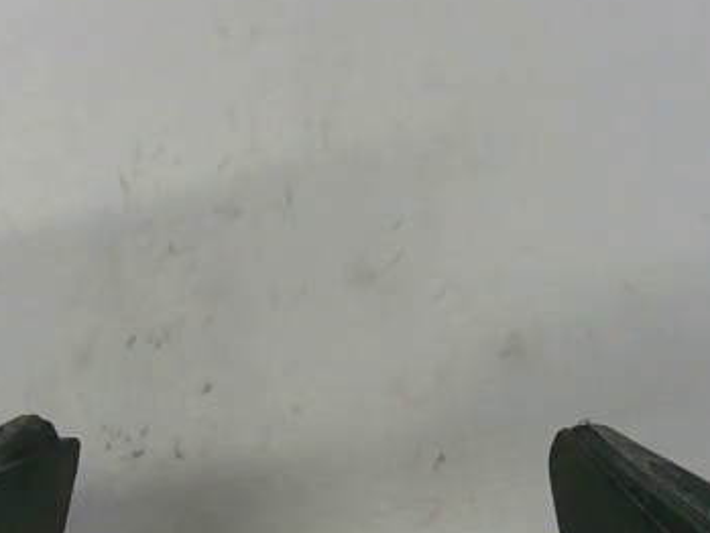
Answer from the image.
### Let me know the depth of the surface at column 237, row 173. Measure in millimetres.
about 418 millimetres

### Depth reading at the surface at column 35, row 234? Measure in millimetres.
about 431 millimetres

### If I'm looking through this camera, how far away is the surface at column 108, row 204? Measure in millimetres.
about 428 millimetres

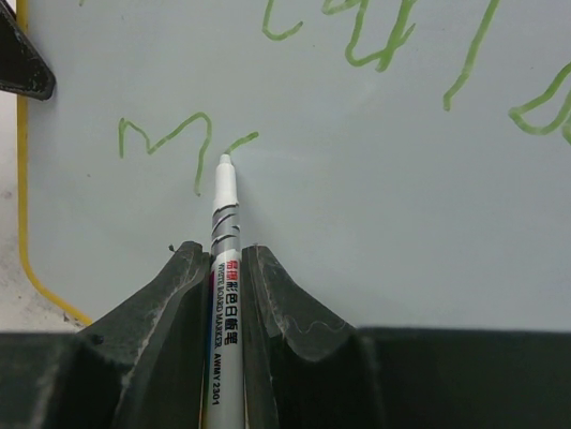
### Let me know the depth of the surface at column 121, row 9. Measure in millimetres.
about 185 millimetres

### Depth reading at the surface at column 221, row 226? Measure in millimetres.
about 154 millimetres

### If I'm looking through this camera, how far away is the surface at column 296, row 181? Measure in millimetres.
about 184 millimetres

